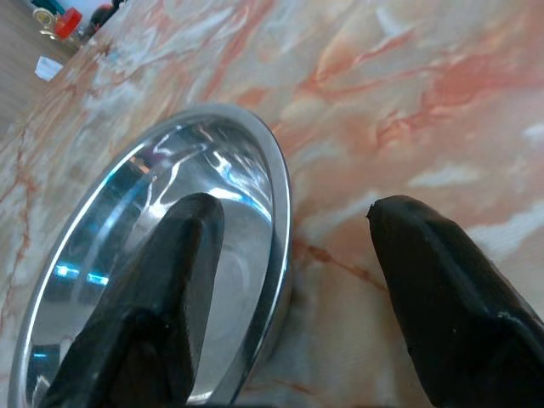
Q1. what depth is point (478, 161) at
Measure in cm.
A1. about 11.5 cm

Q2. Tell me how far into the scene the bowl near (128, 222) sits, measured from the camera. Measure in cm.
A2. about 17.5 cm

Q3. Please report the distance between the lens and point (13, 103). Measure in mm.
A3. about 788 mm

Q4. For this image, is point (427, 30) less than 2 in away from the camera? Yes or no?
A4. no

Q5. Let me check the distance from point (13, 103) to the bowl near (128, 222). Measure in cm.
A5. about 84.0 cm

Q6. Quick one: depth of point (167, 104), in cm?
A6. about 29.0 cm

